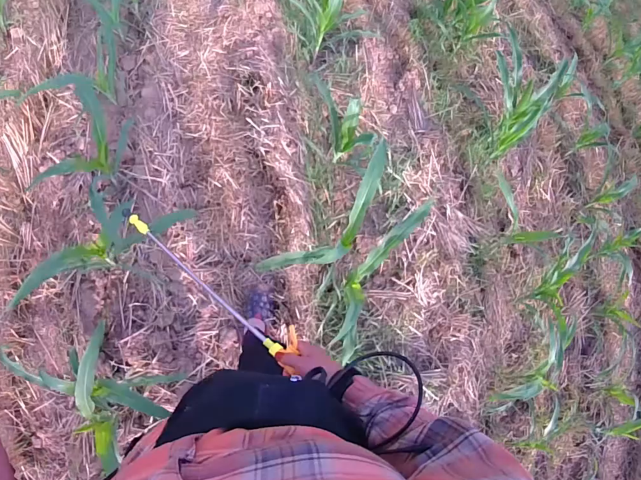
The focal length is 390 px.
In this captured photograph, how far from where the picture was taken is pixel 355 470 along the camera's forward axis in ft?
0.784

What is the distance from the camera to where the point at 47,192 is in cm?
110.9

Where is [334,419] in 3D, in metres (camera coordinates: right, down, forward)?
(0.022, 0.191, 0.390)

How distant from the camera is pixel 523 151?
1679 mm

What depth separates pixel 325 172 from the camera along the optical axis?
135.4cm

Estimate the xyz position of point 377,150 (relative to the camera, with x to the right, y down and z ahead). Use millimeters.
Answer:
(160, -241, 1047)

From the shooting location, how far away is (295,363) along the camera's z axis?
58.4 cm

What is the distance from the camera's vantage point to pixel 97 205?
0.942 m

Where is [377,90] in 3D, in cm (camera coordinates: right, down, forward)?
(24.3, -58.5, 147.7)

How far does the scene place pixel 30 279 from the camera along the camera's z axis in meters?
0.771

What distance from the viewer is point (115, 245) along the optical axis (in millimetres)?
962

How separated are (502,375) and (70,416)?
1.572 meters

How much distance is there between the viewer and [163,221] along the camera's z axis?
122.9cm

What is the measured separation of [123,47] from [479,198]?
1565 mm
